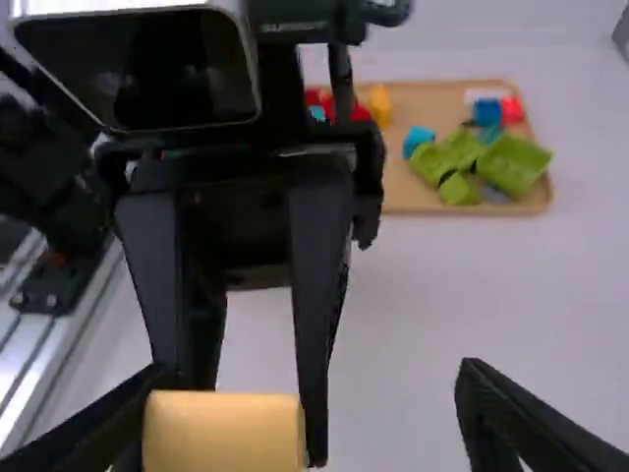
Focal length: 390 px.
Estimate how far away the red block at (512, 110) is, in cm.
56.3
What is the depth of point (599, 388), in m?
0.331
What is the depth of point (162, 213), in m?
0.115
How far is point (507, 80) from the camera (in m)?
0.588
